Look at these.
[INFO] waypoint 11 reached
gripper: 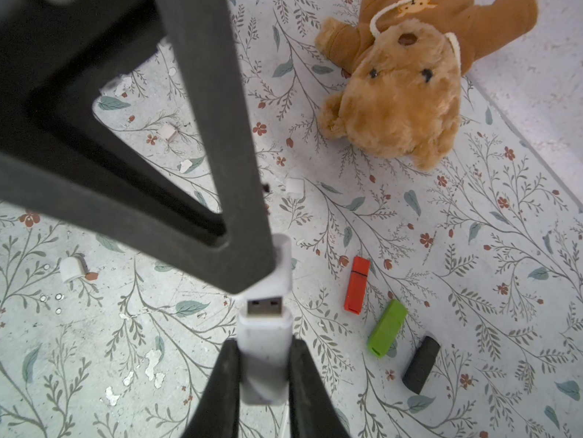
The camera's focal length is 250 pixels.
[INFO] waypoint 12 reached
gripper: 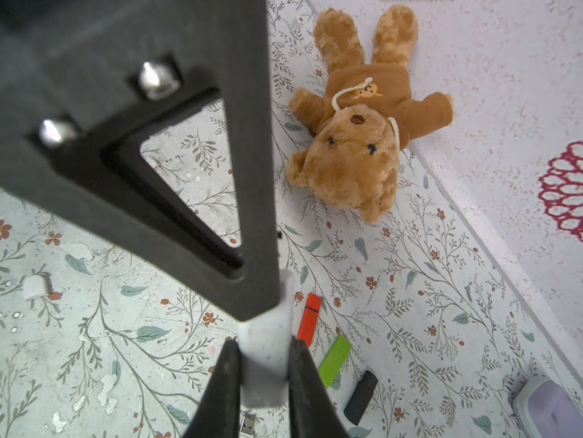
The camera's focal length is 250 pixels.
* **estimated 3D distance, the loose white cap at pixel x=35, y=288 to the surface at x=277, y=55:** 0.451 m
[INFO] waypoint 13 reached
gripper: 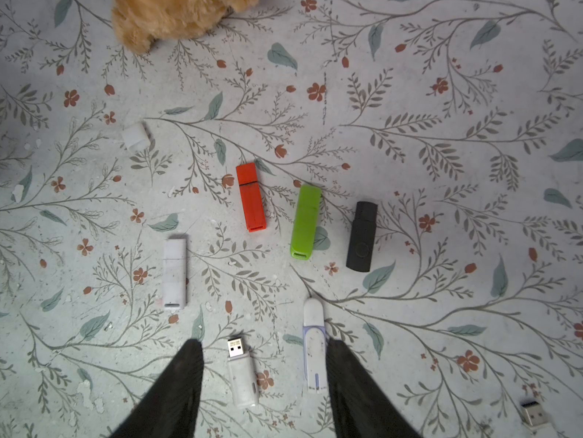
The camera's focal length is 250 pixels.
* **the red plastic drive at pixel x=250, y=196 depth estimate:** 0.211 m
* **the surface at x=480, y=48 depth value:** 0.239 m
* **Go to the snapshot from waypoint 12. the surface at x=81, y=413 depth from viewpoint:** 0.201 m
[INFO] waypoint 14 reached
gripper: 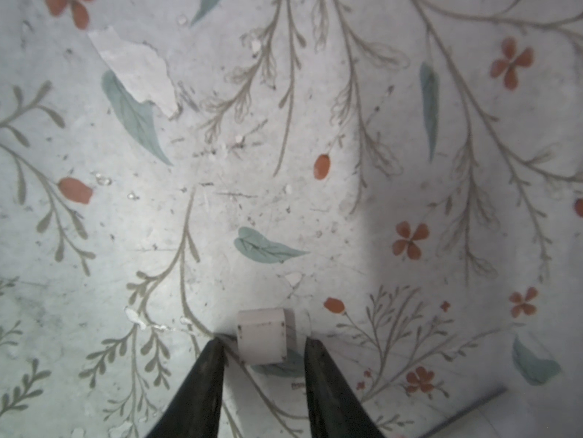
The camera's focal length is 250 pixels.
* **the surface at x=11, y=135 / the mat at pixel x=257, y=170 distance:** 0.081 m
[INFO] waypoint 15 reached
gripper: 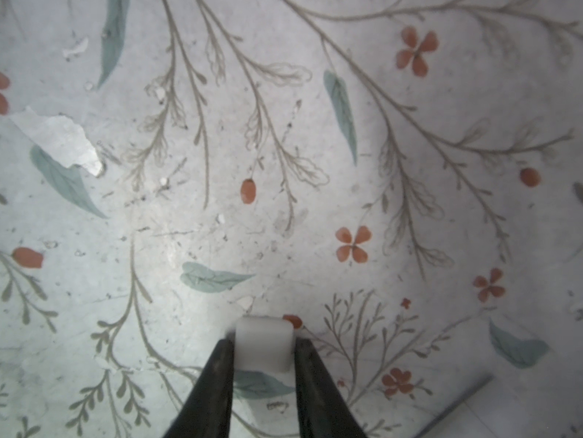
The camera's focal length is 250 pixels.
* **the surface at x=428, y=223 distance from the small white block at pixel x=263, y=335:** 0.072 m
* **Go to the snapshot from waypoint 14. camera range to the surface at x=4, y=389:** 0.086 m
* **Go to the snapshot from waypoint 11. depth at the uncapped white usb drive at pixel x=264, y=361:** 0.088 m
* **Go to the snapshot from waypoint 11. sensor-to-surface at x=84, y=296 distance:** 0.211 m
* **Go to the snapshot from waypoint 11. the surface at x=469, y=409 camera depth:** 0.285 m
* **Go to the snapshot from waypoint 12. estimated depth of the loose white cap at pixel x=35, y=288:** 0.206 m
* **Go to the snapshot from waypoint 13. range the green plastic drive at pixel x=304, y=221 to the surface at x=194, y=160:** 0.113 m
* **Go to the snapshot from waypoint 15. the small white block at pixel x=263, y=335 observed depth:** 0.093 m
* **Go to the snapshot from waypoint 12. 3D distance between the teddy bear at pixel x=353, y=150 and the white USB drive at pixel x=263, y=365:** 0.254 m
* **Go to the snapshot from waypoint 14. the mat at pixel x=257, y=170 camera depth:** 0.084 m
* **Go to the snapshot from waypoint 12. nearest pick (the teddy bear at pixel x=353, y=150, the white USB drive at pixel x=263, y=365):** the white USB drive
